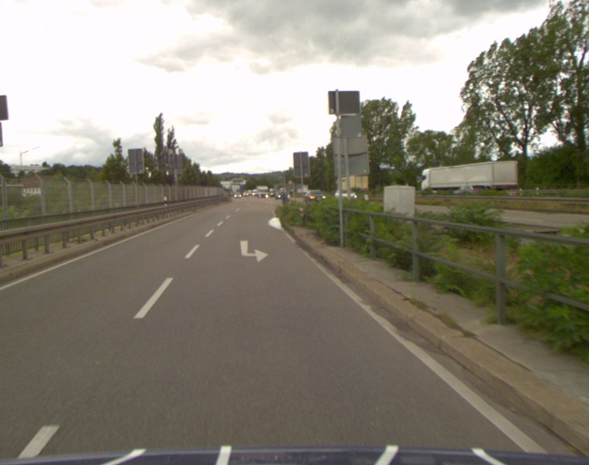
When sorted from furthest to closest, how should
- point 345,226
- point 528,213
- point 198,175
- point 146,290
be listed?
1. point 198,175
2. point 528,213
3. point 345,226
4. point 146,290

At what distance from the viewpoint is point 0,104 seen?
10.5 metres

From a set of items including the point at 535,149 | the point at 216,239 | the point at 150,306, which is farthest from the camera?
the point at 535,149

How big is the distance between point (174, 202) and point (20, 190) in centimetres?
2359

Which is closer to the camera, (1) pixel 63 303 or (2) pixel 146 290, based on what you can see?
(1) pixel 63 303

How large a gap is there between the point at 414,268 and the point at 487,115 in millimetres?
70890

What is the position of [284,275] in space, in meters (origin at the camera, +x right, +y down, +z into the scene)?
(-0.31, 0.89, 10.51)

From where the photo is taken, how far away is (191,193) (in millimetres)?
45411

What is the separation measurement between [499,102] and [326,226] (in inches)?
2642

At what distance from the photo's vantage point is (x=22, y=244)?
35.7 ft

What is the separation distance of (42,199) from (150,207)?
14.4 meters

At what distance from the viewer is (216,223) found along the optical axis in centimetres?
2693

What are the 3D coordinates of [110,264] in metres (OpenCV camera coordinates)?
(-4.79, 0.83, 12.14)

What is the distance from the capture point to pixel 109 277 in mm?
10304

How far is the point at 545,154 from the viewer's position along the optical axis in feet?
224

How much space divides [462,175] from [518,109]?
2085 cm

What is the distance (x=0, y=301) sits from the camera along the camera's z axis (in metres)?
7.91

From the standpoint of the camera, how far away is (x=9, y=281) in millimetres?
9257

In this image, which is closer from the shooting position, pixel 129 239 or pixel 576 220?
pixel 129 239

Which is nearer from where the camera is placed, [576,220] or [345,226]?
[345,226]

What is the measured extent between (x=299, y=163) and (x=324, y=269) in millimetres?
15169

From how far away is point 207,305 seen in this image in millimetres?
7568

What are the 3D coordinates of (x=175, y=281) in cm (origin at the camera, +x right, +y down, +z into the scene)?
(-244, 98, 959)
